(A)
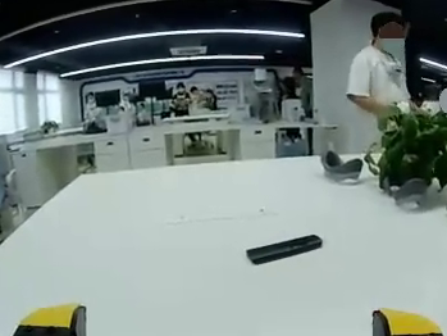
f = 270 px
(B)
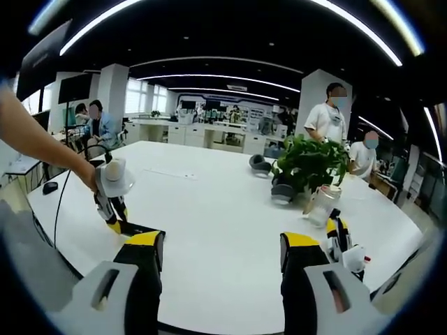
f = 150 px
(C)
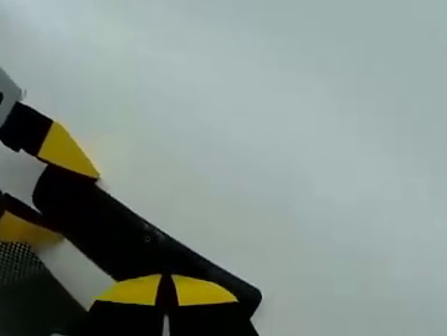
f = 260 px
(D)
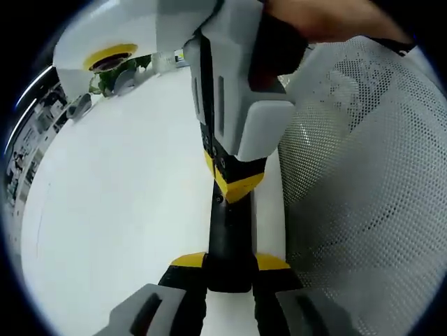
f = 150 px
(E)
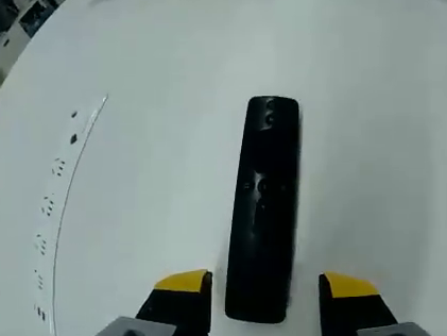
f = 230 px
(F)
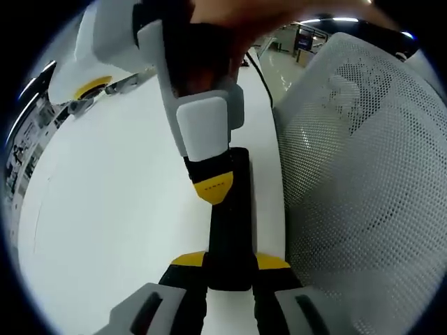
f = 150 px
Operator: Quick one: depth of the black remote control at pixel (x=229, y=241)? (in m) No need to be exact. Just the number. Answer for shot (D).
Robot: 0.1
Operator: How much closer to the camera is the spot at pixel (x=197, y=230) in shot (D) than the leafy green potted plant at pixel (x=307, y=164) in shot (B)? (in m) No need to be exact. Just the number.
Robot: 0.4
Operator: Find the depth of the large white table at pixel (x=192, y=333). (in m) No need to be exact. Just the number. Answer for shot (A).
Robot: 0.3
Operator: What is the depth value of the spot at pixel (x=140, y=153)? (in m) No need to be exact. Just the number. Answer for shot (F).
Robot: 0.2
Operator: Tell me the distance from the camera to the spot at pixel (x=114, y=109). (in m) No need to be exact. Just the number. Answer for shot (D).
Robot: 0.3
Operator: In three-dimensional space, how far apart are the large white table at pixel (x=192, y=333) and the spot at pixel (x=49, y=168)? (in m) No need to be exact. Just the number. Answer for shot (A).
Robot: 3.2
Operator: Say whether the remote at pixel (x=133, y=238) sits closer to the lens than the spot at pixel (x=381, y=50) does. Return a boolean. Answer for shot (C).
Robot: true
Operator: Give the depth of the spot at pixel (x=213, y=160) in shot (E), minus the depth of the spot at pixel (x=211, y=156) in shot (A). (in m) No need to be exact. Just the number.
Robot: -3.6
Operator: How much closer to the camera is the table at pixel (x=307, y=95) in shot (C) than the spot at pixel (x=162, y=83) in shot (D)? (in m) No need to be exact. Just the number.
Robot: 0.2
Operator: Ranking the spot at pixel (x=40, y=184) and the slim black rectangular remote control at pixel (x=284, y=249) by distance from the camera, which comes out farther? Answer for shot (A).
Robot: spot at pixel (x=40, y=184)
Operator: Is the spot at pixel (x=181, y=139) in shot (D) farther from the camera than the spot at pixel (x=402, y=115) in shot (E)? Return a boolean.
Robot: true
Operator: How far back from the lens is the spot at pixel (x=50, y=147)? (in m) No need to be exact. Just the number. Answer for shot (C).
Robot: 0.1
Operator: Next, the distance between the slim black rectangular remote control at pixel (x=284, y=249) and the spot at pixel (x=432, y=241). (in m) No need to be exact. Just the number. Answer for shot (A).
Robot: 0.3
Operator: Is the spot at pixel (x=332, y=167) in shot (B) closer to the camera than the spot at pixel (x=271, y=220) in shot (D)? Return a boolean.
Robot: false
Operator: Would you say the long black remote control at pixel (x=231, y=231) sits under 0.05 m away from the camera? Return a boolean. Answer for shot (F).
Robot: false
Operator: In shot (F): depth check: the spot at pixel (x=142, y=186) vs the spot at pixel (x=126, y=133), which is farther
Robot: spot at pixel (x=126, y=133)
